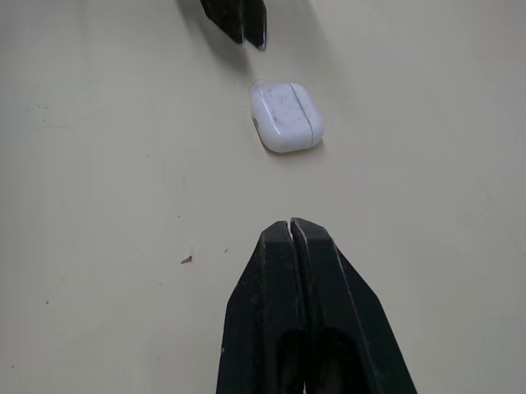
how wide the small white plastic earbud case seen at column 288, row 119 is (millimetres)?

43 mm

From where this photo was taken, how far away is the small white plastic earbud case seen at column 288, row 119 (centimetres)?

21.2 cm

